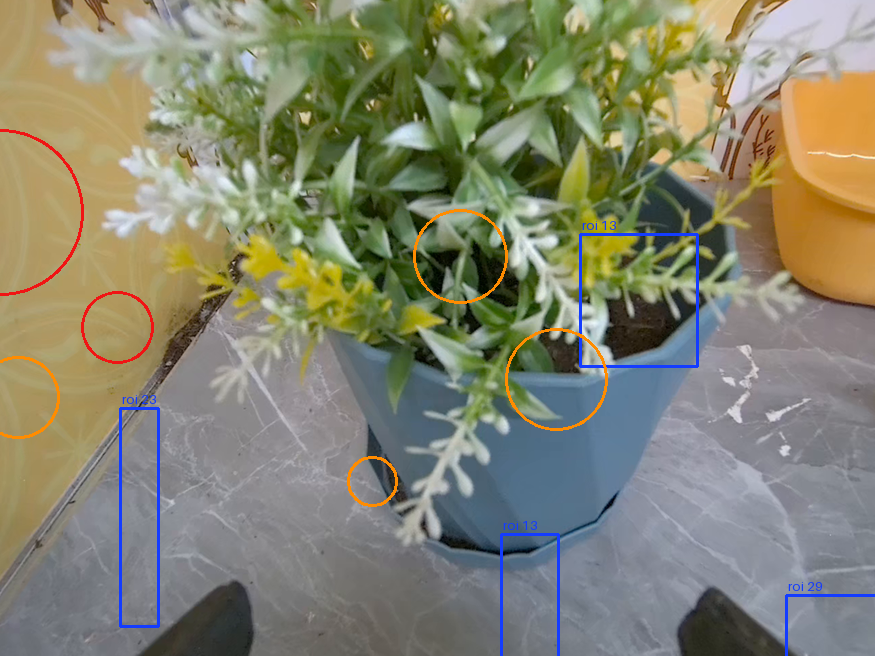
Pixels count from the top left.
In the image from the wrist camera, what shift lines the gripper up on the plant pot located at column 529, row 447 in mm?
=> Right 18 millimetres, then up 15 millimetres
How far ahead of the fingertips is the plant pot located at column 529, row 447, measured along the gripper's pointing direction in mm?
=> 33 millimetres
